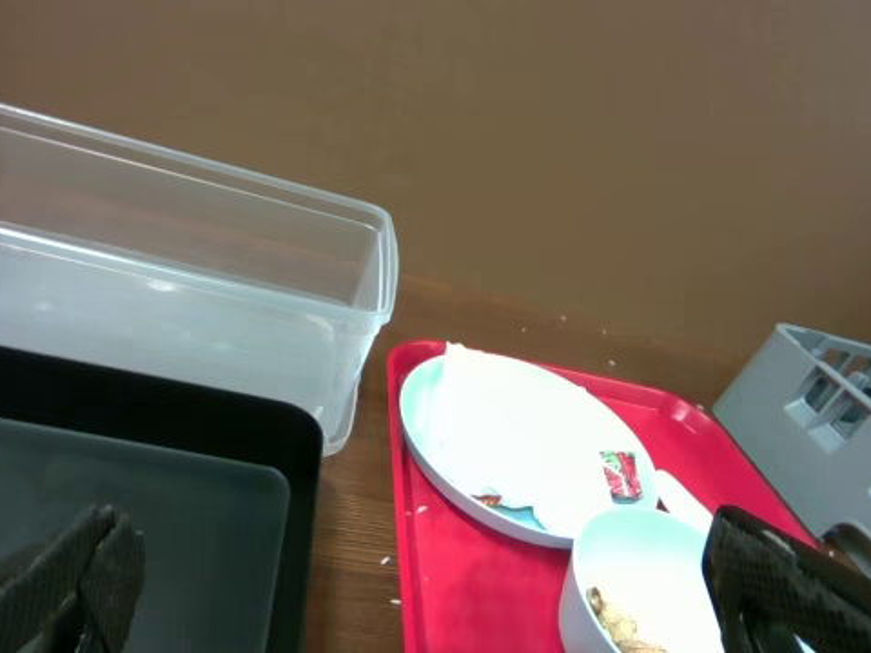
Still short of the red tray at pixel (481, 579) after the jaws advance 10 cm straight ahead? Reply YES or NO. YES
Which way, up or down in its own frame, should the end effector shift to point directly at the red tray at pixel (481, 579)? down
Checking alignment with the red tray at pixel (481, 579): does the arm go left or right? right
